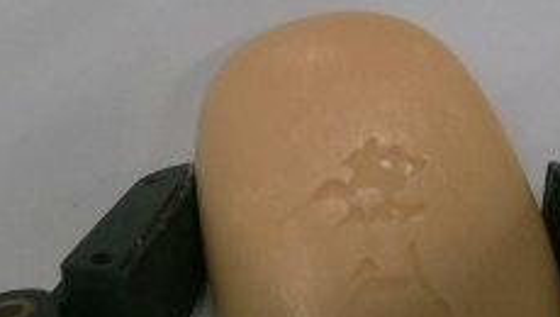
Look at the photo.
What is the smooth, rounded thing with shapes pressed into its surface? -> Probably a bar of soap
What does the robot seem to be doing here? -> Gripping or reaching around a rounded object
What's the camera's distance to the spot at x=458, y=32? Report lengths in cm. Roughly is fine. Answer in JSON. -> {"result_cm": 12}
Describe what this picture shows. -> A smooth, peach-coloured, rounded object with markings pressed into it, probably a bar of soap, sits between dark gripper jaws against a plain pale grey background.
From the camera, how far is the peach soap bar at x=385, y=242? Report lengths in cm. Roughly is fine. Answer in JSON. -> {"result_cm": 7}
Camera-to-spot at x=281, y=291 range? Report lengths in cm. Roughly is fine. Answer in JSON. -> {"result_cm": 7}
